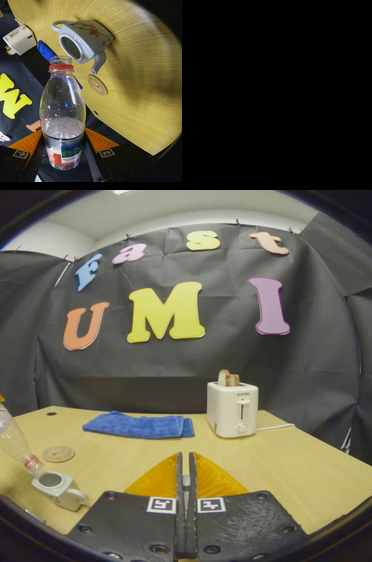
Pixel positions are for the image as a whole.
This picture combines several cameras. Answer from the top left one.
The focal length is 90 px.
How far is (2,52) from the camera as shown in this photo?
31.1 centimetres

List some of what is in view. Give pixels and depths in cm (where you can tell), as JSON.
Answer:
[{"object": "round cork coaster", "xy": [97, 85], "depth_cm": 40.0}, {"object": "light wooden worktop", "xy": [137, 74], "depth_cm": 19.4}, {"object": "red neck ring", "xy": [61, 67]}]

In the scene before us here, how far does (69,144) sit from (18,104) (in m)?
0.617

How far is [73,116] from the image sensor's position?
91 mm

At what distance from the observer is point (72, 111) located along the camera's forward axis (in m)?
0.090

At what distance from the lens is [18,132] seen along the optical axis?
1.678 ft

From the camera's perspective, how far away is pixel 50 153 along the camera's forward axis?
8.4 centimetres

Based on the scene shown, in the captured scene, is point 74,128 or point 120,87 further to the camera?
point 120,87

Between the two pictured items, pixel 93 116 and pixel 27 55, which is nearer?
pixel 27 55

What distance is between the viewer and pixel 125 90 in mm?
277

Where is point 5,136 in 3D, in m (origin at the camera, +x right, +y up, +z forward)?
(-0.779, -0.535, 0.440)

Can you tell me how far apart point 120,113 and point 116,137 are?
19.27 inches

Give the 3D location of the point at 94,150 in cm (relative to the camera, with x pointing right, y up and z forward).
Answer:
(1.0, -7.0, 7.4)

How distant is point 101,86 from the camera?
1.251ft

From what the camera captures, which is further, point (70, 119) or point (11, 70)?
point (11, 70)

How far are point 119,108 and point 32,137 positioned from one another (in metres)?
0.372

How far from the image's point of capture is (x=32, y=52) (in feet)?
1.459

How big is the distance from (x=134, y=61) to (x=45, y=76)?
0.525 metres
